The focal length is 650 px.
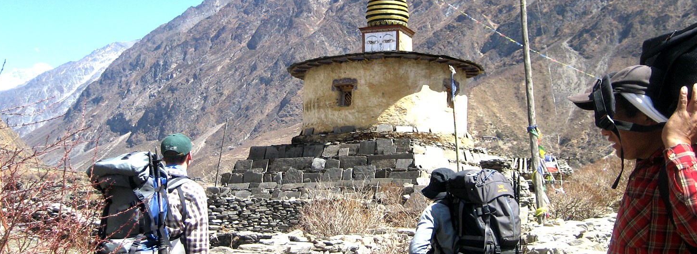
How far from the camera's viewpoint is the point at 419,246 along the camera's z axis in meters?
4.33

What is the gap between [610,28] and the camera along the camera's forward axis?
263 feet

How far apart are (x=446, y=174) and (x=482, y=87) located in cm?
7513

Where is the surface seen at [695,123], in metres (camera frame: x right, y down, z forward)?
(1.19, -0.01, 2.23)

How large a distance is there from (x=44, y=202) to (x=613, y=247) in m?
2.94

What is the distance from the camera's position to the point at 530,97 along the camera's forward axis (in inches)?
462

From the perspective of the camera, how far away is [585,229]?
891 cm

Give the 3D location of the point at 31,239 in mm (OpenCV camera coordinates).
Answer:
(-1746, 620, 3559)

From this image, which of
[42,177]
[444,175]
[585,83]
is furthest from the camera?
[585,83]

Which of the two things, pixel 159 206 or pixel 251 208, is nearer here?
pixel 159 206

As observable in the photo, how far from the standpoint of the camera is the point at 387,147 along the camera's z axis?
14.7 meters

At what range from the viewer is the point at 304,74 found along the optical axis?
17721mm

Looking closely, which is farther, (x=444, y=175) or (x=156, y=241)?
(x=444, y=175)

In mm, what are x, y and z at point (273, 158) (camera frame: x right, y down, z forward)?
(-1888, 799, 16300)

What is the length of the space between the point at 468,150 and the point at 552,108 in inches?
2214

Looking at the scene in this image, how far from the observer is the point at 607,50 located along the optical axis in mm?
77048

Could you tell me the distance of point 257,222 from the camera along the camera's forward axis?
12991 mm

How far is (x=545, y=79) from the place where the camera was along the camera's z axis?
73.6 meters

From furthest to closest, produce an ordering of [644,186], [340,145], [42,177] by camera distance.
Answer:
1. [340,145]
2. [42,177]
3. [644,186]

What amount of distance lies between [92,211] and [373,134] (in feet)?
38.3

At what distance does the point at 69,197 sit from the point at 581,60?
7798 cm

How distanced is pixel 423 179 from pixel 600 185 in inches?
224
